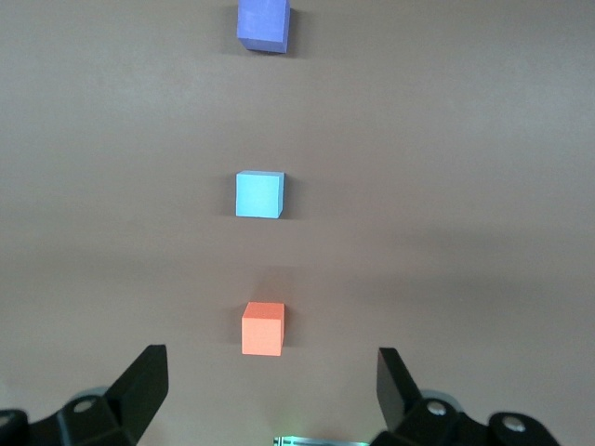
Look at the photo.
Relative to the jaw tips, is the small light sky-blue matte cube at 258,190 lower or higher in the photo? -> Higher.
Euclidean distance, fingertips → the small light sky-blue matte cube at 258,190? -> 35.0 cm.
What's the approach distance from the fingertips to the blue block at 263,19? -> 32.4 cm.
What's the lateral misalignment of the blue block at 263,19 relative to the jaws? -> Left: 3.2 cm.
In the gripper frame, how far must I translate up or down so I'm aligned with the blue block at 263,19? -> Up: 28.4 cm.
